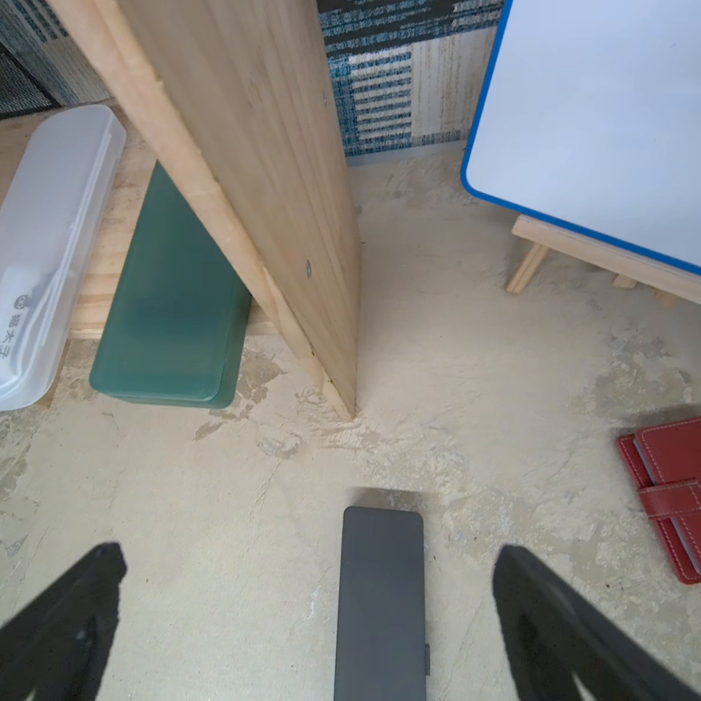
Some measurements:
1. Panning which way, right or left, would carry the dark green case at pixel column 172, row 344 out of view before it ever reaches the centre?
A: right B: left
A: right
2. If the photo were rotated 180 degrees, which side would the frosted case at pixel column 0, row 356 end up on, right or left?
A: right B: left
A: right
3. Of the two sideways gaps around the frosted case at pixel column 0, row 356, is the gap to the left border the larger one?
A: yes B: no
B: no
